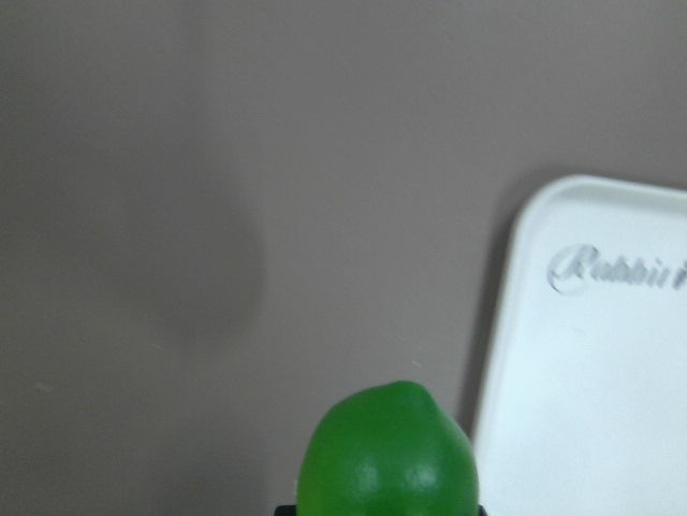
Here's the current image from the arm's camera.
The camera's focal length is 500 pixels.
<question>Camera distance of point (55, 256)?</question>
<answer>24.1 cm</answer>
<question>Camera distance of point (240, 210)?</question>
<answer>25.1 cm</answer>
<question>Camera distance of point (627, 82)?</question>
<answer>27.8 cm</answer>
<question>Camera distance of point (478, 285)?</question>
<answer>27.7 cm</answer>
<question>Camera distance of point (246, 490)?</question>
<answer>26.9 cm</answer>
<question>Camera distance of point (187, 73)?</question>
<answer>24.0 cm</answer>
